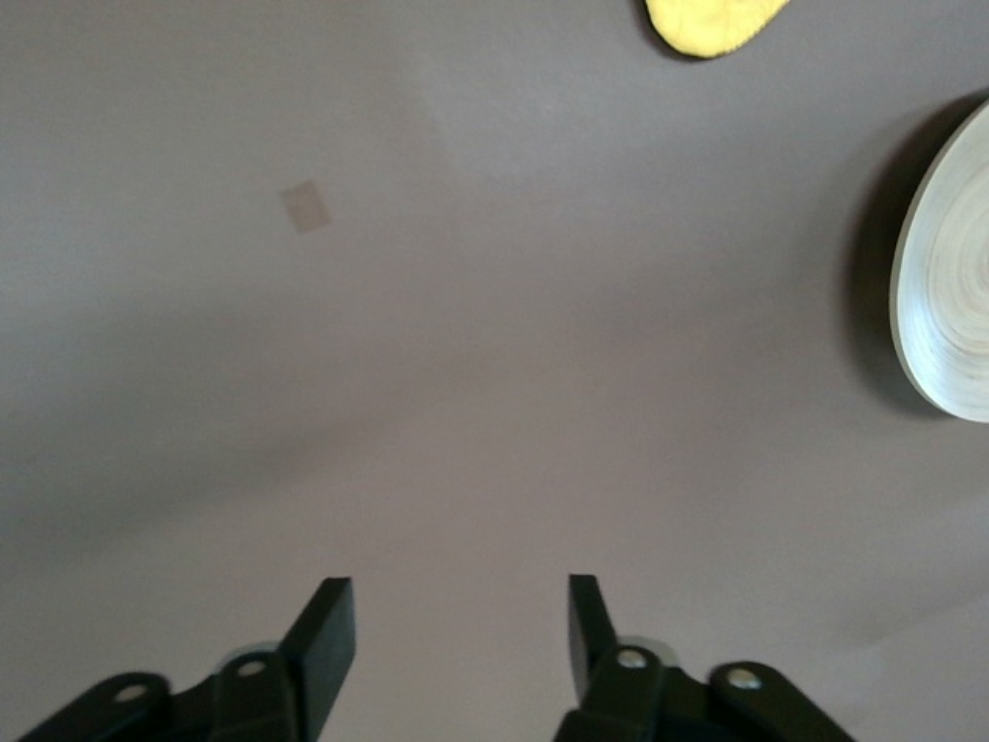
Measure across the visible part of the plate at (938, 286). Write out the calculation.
True span ≈ 21.3 cm
Edge pixels: (939, 152), (939, 407)
Span in the image = 407 − 152 = 255 px
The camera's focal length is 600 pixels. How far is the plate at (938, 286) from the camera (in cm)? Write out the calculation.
Depth = focal length × true span ÷ span in the image = 600 × 21.3 ÷ 255 = 50.1 cm
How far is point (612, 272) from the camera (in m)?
0.458
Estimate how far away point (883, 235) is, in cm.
50.3
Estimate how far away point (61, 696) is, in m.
0.450
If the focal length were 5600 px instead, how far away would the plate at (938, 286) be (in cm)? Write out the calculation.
Depth = focal length × true span ÷ span in the image = 5600 × 21.3 ÷ 255 = 467.8 cm
